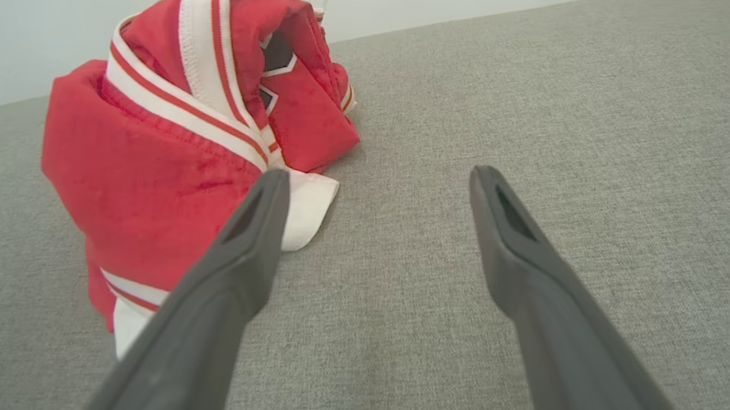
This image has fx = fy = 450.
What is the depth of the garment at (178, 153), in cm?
21.5
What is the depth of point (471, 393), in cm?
16.6
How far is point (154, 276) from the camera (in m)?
0.183
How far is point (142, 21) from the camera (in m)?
0.205
